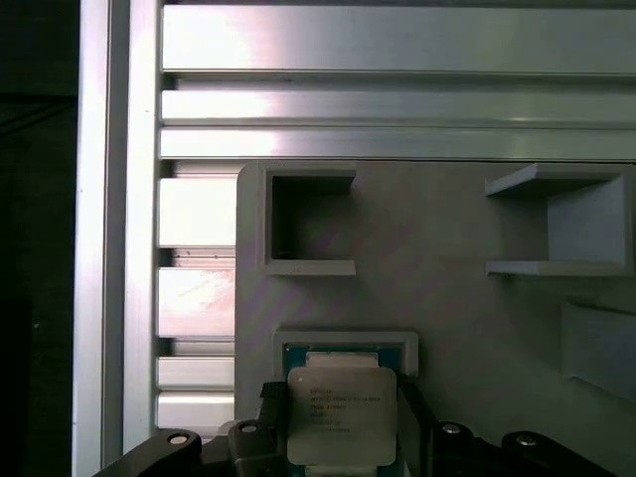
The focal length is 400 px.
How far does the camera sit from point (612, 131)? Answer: About 17.9 centimeters
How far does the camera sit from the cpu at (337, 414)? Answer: About 15.1 centimeters
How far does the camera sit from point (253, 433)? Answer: About 10.6 centimeters
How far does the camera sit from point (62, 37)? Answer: About 103.3 centimeters
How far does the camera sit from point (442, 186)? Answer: About 17.2 centimeters
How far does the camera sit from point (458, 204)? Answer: About 17.2 centimeters
